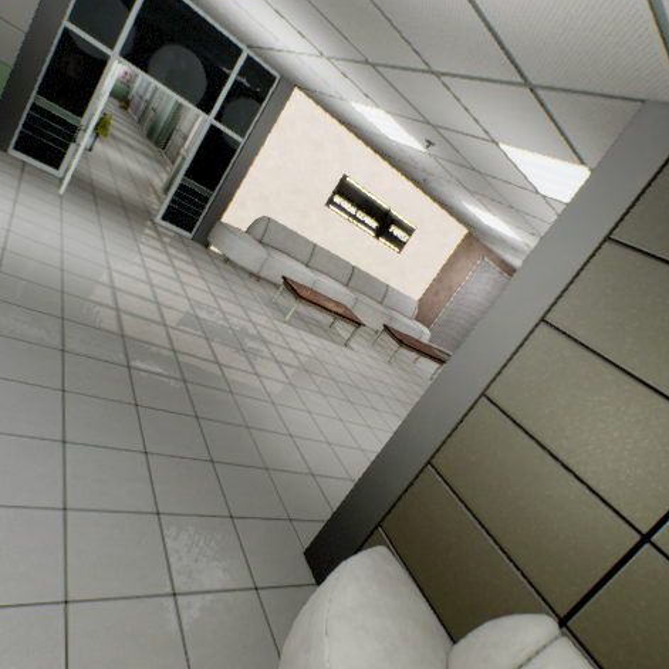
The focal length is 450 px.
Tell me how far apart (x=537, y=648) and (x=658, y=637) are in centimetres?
43

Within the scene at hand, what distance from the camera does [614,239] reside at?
224 centimetres

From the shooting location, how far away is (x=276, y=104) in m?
7.93

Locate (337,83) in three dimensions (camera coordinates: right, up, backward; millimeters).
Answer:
(31, 3246, -5817)

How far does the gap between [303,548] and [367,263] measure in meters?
8.30

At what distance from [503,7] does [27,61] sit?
6.76 m

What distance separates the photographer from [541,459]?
2.19 m

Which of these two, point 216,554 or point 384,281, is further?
point 384,281

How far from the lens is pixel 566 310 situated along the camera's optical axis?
7.58 ft

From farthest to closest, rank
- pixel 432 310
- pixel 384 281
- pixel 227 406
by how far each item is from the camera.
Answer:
1. pixel 432 310
2. pixel 384 281
3. pixel 227 406

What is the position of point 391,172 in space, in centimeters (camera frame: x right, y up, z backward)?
(121, 349, -974)

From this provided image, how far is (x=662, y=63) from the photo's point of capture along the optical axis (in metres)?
1.99

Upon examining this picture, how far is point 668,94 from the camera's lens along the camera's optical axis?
2161 millimetres

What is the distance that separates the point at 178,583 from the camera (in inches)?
92.4

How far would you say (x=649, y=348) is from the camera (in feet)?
6.57

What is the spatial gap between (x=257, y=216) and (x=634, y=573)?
27.0ft

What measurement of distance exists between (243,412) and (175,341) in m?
1.10

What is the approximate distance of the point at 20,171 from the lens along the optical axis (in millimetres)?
6290

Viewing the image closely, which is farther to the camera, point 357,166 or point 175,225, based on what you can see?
point 357,166

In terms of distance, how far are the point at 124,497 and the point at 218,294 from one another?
4.36m

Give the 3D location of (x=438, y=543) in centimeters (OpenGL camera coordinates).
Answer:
(55, -111, -244)

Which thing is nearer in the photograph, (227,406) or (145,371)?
(145,371)

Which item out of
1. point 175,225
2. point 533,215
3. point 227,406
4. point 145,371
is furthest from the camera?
point 175,225
